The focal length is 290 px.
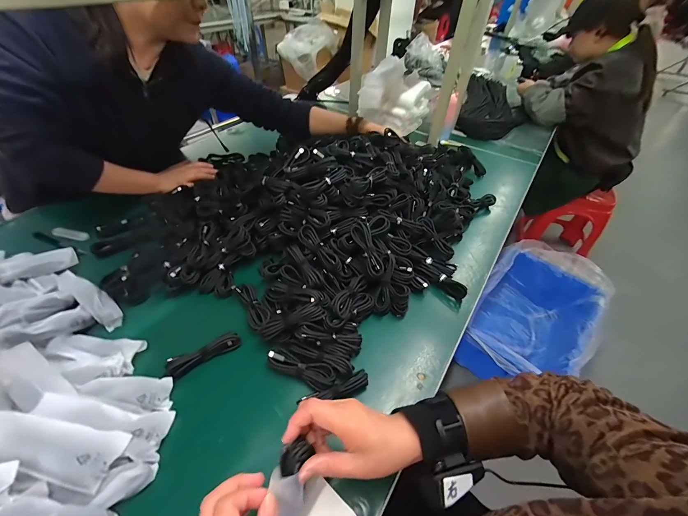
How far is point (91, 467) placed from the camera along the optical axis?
339 mm

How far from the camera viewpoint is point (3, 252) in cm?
59.1

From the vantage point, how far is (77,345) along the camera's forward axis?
1.538 feet

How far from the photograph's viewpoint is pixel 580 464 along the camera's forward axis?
0.899 ft

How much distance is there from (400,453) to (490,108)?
137.2cm

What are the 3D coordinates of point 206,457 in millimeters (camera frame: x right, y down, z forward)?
(-190, 275, 405)

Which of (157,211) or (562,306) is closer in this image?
(157,211)

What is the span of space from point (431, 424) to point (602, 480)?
0.458 feet

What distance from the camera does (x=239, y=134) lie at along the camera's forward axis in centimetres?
103.8

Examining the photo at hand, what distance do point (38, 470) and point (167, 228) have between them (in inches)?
17.77

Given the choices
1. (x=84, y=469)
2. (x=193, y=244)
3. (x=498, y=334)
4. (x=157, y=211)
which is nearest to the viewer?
(x=84, y=469)

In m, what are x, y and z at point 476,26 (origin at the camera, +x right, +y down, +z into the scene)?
(0.388, -0.676, 0.857)

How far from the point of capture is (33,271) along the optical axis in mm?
563

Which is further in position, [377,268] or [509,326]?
[509,326]

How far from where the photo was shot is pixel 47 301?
500mm

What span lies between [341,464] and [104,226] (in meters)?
0.732

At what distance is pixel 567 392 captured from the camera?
0.329 meters

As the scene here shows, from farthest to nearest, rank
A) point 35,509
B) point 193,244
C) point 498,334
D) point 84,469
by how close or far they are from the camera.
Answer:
point 498,334 → point 193,244 → point 84,469 → point 35,509

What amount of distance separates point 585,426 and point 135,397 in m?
0.543

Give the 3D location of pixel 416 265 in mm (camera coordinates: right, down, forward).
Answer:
(147, 15, 597)

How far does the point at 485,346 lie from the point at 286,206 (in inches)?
34.94

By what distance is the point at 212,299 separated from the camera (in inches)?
22.48

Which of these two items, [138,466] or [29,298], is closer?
[138,466]
